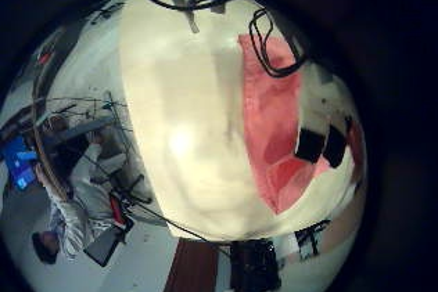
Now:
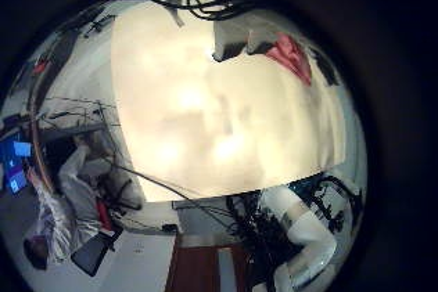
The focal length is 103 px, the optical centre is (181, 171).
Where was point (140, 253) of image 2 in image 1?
[150, 242]
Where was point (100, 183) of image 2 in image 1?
[111, 176]
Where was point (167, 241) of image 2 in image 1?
hidden
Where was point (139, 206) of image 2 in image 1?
[149, 200]
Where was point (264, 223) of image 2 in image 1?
[266, 249]
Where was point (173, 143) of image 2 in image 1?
[211, 209]
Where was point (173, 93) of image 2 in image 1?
[227, 164]
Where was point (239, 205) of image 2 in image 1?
hidden
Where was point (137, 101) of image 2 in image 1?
[174, 162]
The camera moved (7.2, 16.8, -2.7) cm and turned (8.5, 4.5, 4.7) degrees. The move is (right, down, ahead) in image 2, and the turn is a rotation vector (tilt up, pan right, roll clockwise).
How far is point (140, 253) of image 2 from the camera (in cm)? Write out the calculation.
Same point in image 1: (150, 242)
Lens distortion: too large to triangulate
Depth by eye ≈ 120.6 cm
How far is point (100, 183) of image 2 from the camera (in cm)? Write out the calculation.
Same point in image 1: (111, 176)
Lens distortion: too large to triangulate
Depth by eye ≈ 125.1 cm
